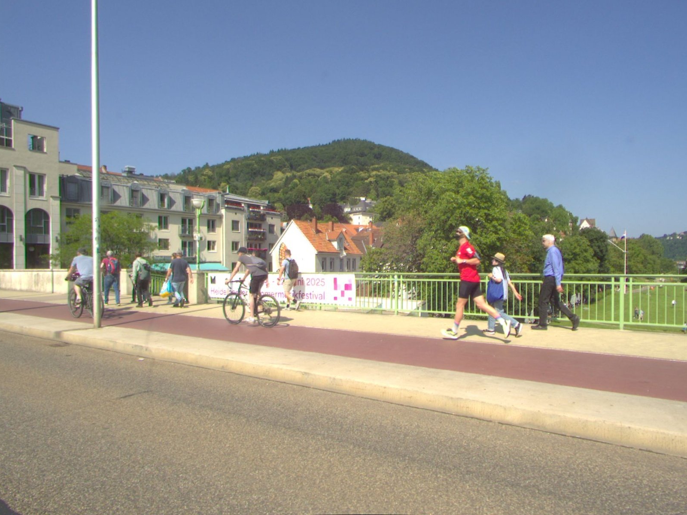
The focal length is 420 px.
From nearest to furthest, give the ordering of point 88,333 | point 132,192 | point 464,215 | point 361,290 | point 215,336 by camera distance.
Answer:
1. point 215,336
2. point 88,333
3. point 361,290
4. point 464,215
5. point 132,192

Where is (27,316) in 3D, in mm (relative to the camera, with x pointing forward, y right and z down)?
(11646, -8445, 1528)

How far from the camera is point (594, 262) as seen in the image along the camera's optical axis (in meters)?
76.1

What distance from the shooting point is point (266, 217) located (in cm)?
6330

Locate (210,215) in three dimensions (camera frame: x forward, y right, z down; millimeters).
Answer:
(56161, -17400, -5307)

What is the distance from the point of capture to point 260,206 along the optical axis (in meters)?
63.0

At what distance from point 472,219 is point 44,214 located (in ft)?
134

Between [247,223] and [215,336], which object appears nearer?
[215,336]

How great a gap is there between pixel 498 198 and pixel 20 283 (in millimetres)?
30695

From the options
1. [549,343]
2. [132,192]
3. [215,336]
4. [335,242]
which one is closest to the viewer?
[549,343]

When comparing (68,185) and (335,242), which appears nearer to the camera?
(68,185)

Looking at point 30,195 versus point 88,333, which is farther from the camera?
point 30,195

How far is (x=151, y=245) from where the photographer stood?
141 feet

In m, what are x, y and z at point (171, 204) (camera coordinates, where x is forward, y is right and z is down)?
(52.91, -21.10, -6.21)

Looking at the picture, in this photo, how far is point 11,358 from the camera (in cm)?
735

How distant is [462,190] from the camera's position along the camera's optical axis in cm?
3092

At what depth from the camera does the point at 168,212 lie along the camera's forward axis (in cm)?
5232

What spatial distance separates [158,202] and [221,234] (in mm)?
8880

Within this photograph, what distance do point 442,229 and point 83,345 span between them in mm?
25311

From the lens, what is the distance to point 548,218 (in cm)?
5741

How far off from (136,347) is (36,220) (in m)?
43.7

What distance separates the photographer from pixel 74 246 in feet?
126

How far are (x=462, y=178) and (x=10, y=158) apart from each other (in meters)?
40.8
